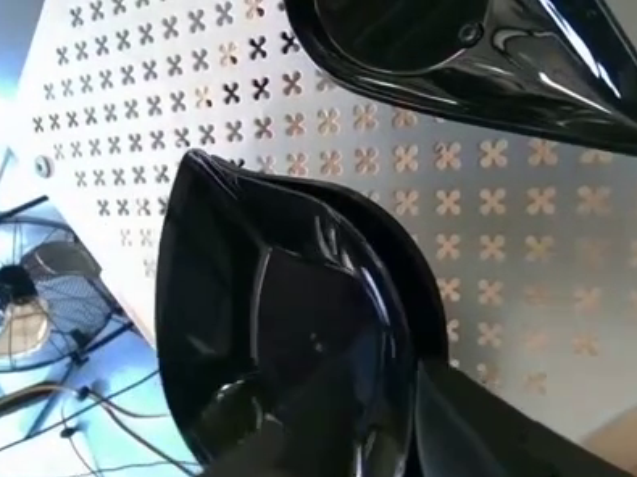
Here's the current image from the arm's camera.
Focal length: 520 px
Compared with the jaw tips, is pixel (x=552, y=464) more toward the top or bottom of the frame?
Bottom.
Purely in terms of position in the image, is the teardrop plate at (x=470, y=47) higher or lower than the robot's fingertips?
Higher.
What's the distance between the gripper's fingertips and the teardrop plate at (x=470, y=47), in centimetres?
About 7.3 cm.
